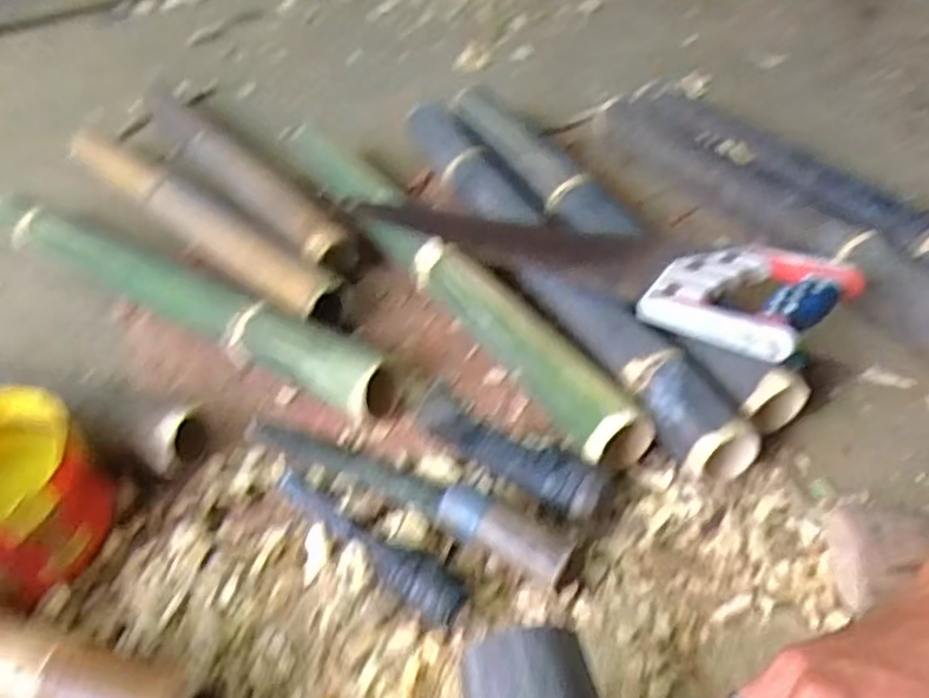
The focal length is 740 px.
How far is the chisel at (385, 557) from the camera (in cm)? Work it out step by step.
Opposite edges: (286, 470), (458, 613)
Physical span: about 17.0 cm
Span in the image = sqrt((458 - 286)^2 + (613 - 470)^2) = 224 px
Depth = focal length * physical span / span in the image = 740 * 17.0 / 224 = 56.2 cm
